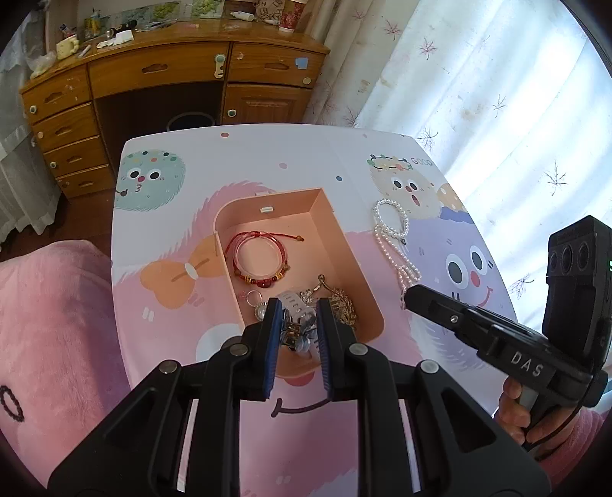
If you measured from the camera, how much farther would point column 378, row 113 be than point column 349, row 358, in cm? 49.5 cm
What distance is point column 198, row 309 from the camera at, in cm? 21.5 cm
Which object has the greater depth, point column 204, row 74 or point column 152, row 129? point column 152, row 129
